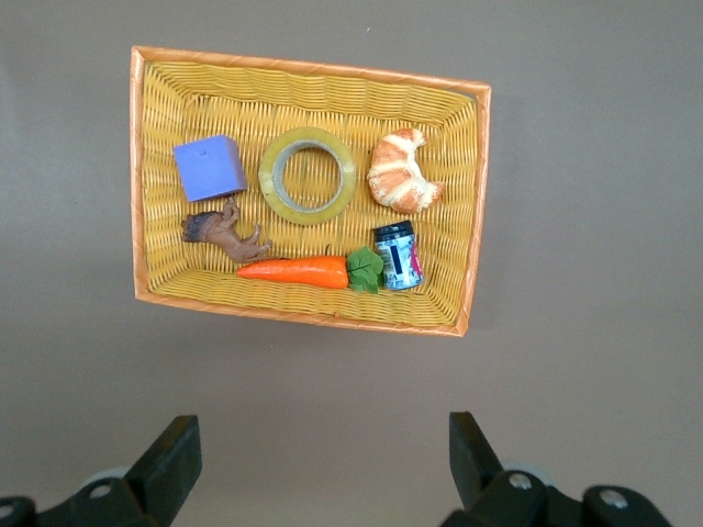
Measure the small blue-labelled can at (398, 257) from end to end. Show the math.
Physical span ≈ 7.7 cm
Edge pixels: (391, 225), (406, 288)
Apparent span = √((406 - 391)² + (288 - 225)²) = 65 px
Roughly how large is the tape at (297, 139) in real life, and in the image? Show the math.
Physical span ≈ 11.2 cm
Edge pixels: (308, 127), (308, 224)
Apparent span = 224 - 127 = 97 px
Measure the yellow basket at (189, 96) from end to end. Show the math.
Physical span ≈ 38.6 cm
Edge pixels: (132, 176), (483, 210)
Apparent span = √((483 - 132)² + (210 - 176)²) = 353 px
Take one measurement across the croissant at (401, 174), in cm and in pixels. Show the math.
Physical span ≈ 9.3 cm
Edge pixels: (385, 136), (418, 211)
Apparent span = √((418 - 385)² + (211 - 136)²) = 82 px
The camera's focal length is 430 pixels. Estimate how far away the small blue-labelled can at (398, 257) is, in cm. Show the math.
Depth = focal length · physical span / apparent span = 430 · 7.7 / 65 = 50.9 cm
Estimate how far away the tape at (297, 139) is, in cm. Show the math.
Depth = focal length · physical span / apparent span = 430 · 11.2 / 97 = 49.6 cm
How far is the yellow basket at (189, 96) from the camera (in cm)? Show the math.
Depth = focal length · physical span / apparent span = 430 · 38.6 / 353 = 47.0 cm
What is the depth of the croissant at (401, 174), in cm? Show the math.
Depth = focal length · physical span / apparent span = 430 · 9.3 / 82 = 48.8 cm
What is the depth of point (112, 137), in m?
0.521
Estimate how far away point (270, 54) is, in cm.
50.8
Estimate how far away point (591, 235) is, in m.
0.531
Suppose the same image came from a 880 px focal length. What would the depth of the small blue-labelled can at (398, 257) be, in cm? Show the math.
Depth = focal length · physical span / apparent span = 880 · 7.7 / 65 = 104.2 cm
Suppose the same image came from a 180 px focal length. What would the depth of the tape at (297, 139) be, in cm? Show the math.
Depth = focal length · physical span / apparent span = 180 · 11.2 / 97 = 20.8 cm
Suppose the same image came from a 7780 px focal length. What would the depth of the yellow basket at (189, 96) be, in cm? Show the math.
Depth = focal length · physical span / apparent span = 7780 · 38.6 / 353 = 850.7 cm
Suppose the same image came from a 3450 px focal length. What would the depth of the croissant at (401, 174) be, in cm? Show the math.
Depth = focal length · physical span / apparent span = 3450 · 9.3 / 82 = 391.3 cm
